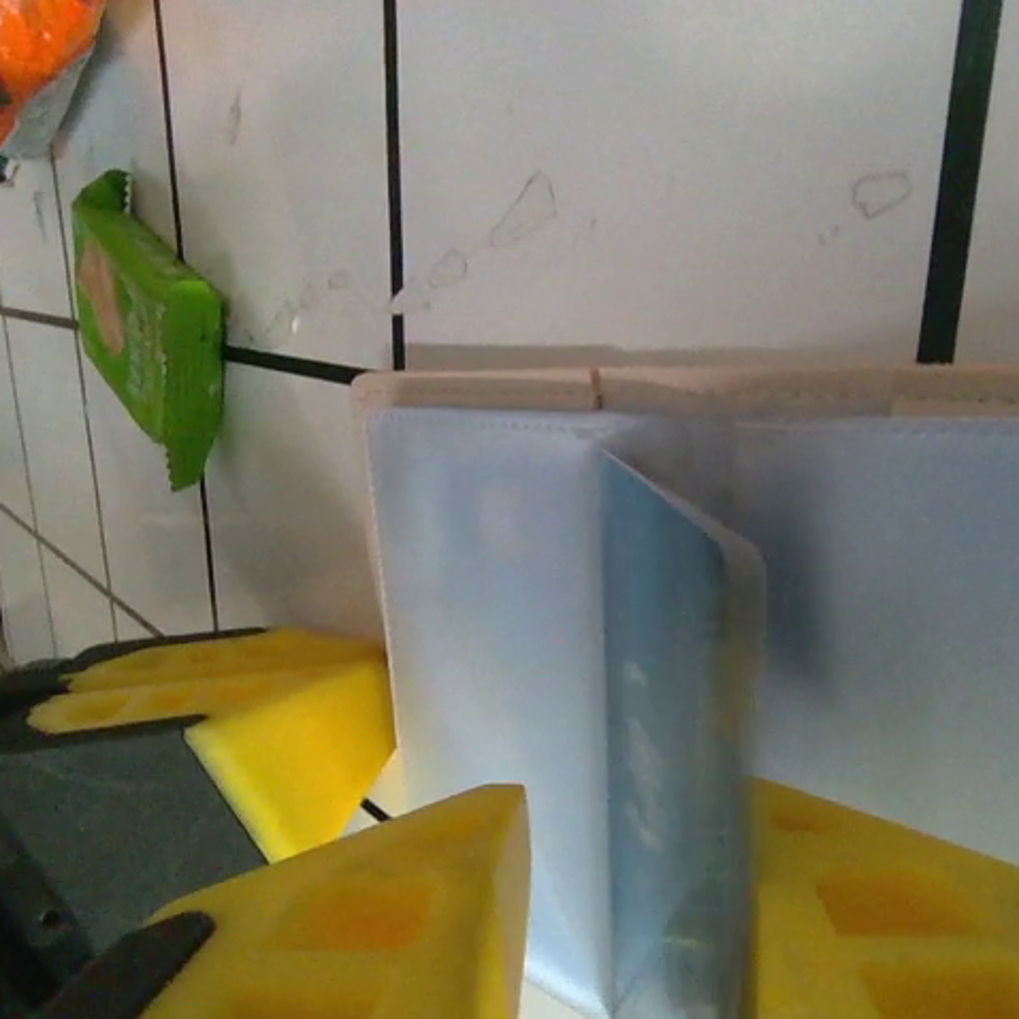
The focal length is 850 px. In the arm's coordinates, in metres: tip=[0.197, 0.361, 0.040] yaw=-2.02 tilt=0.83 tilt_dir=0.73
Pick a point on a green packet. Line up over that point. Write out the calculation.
Green packet: at (152, 320)
Going straight down, the gripper lands at: (765, 745)
Offset right in the image ≈ -0.156 m
Offset up in the image ≈ 0.063 m
Image right, in the arm's axes = (cos(yaw), sin(yaw)) = (cos(-2.02), sin(-2.02)) = (-0.434, -0.901)
Image up, in the arm's axes = (-sin(yaw), cos(yaw)) = (0.901, -0.434)
Move = offset right × image right + offset up × image up = -0.156 × (-0.434, -0.901) + 0.063 × (0.901, -0.434) = (0.124, 0.113) m
Goal = tip + move = (0.197, 0.361) + (0.124, 0.113) = (0.321, 0.474) m
Length of the move = √(0.124² + 0.113²) = 0.168 m
Already lined up (within 0.02 m)? 0.168 ≥ 0.02, so no
